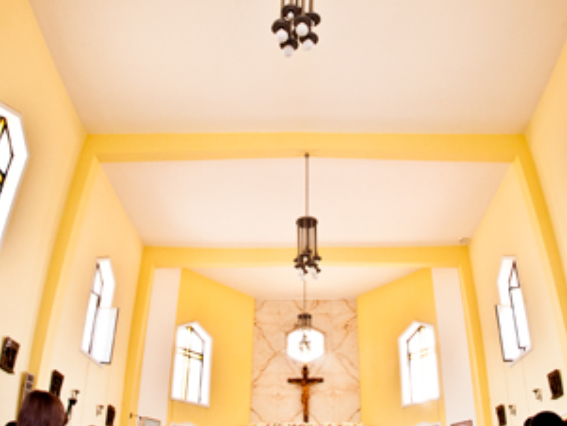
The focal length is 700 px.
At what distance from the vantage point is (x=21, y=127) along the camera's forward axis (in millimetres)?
7802

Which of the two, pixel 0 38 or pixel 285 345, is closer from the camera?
pixel 0 38

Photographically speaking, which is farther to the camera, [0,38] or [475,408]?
[475,408]

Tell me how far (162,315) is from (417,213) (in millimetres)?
5378

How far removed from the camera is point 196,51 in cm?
819

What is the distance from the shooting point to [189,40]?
7.99 meters

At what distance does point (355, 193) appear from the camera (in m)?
11.6

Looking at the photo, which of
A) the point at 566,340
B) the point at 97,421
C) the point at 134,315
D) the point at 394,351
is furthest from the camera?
the point at 394,351

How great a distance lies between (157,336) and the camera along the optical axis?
44.7 feet

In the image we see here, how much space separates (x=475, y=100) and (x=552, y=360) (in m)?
3.64

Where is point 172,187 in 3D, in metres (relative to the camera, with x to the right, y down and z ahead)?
(-1.82, -0.43, 11.53)

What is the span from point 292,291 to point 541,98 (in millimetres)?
9365

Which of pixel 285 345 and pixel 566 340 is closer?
pixel 566 340

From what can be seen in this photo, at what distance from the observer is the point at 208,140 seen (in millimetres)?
9845

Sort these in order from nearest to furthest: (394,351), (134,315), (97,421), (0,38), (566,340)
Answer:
(0,38), (566,340), (97,421), (134,315), (394,351)

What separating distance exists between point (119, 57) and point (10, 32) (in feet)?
4.88

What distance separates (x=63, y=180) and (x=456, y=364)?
8.27 meters

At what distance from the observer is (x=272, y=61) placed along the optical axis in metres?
8.33

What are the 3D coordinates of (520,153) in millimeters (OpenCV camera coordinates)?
(3339, -837, 9678)

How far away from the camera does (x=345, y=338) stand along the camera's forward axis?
17453 millimetres

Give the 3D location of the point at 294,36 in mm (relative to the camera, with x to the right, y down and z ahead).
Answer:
(96, -1460, 5724)

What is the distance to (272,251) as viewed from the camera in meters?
13.8

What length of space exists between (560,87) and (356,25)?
268 centimetres
